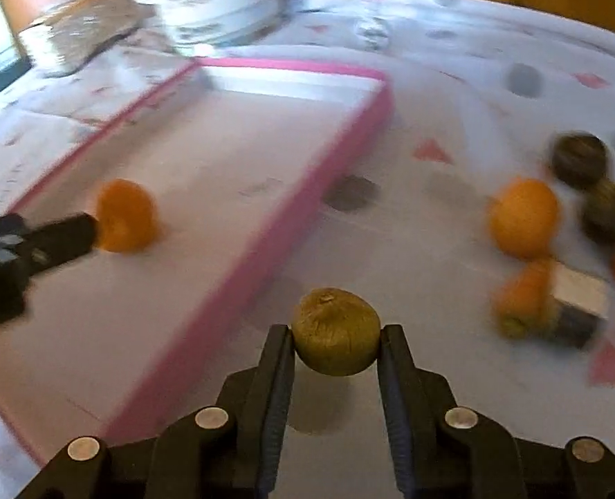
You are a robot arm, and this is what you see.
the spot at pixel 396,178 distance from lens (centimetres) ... 25
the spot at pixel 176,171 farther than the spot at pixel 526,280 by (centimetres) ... 11
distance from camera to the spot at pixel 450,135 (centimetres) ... 27
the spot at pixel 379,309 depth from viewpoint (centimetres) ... 19
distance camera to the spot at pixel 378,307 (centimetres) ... 19
